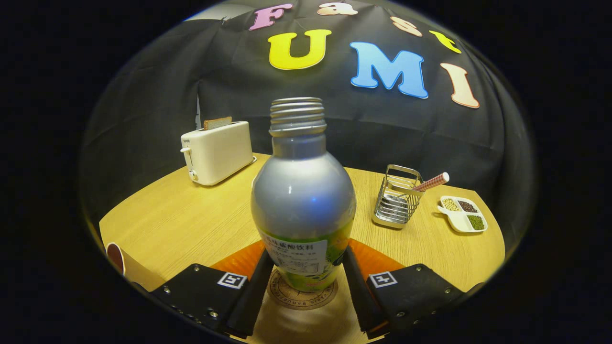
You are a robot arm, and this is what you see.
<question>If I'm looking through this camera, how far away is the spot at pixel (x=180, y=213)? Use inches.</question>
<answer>10.3</answer>
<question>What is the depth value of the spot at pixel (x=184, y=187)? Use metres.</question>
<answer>0.372</answer>
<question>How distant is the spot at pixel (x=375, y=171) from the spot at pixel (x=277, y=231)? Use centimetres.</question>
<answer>58.0</answer>
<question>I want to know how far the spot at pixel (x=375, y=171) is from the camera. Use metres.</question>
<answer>0.580</answer>
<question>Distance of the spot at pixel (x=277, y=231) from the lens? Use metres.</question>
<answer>0.073</answer>
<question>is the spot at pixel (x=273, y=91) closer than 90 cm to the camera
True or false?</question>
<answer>True.</answer>
